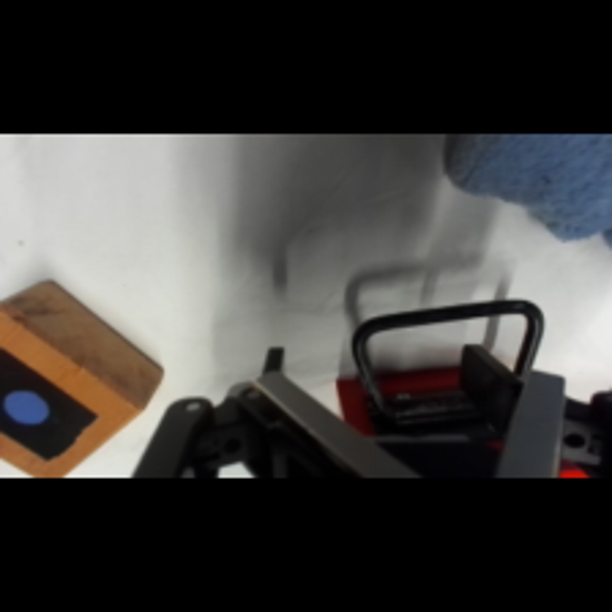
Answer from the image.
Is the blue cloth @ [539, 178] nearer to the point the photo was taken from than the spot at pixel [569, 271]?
Yep.
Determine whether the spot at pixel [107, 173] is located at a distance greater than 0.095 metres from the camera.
Yep.
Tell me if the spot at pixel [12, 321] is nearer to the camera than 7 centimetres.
Nope.
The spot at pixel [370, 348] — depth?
~22.2 centimetres.
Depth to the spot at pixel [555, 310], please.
~21.8 centimetres.
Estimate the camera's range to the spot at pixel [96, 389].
~18.1 centimetres.
